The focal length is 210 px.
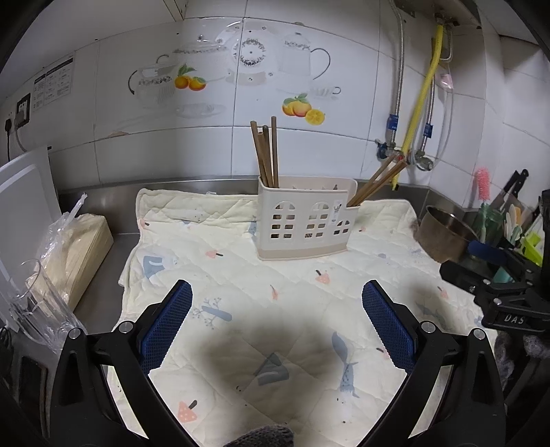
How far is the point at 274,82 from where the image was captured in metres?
0.367

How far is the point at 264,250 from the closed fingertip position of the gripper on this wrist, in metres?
0.255

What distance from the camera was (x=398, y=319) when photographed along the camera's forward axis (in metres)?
0.065

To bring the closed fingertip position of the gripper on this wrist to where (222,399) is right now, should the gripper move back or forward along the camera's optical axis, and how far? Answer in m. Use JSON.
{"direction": "forward", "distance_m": 0.037}

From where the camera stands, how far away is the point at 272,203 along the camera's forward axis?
1.098ft

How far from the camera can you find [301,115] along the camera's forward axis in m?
0.416

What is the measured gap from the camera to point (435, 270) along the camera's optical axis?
391mm

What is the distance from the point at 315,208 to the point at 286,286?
13.9 cm

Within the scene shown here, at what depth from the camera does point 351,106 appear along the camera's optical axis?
426mm

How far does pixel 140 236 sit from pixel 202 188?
172 millimetres

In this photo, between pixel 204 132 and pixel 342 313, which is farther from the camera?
pixel 204 132

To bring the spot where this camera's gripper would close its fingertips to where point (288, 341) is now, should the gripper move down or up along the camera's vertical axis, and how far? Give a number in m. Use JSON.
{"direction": "down", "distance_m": 0.123}

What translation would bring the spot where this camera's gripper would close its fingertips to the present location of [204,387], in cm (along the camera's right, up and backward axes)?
(-8.3, -15.3, -4.6)

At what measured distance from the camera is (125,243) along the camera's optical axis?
386 millimetres

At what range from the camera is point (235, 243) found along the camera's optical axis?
1.386 feet

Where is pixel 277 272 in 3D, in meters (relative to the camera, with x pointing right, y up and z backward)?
(0.000, -0.087, -0.366)

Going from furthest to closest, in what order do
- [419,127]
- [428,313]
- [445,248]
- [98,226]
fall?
1. [419,127]
2. [445,248]
3. [98,226]
4. [428,313]

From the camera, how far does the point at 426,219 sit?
0.451 meters

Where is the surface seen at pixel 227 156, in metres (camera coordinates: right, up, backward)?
(-0.105, 0.140, -0.427)

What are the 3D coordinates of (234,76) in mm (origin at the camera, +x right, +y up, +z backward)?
(-85, 289, -342)

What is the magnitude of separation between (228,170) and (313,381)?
41.7 cm

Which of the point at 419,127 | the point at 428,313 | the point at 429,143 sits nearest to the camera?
the point at 428,313

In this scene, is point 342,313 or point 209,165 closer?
point 342,313

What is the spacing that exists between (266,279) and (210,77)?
39.8cm

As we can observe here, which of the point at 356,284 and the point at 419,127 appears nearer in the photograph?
the point at 356,284

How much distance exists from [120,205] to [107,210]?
4.2cm

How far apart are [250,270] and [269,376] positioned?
0.191 meters
